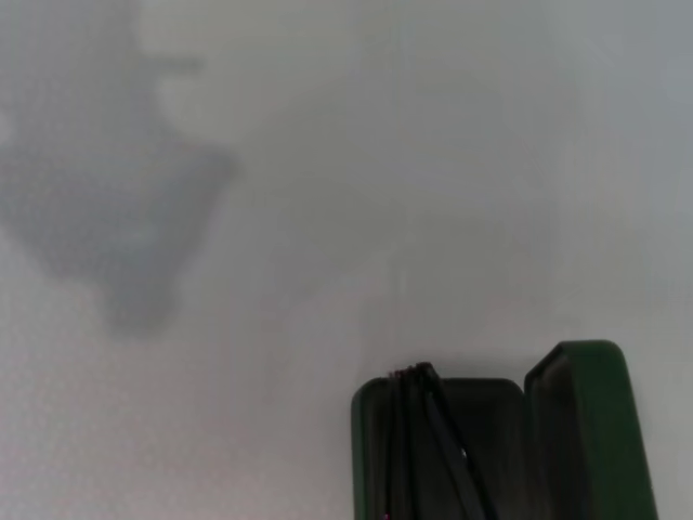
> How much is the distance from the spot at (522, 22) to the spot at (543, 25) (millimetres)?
11
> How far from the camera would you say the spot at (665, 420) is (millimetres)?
265
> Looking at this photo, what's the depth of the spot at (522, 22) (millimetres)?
311
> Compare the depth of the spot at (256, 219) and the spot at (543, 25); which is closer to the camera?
spot at (256, 219)
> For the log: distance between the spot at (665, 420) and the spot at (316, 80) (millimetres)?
198
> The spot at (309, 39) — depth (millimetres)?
279
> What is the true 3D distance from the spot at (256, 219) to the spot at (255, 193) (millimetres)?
11
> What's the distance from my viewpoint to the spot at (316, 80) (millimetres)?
275
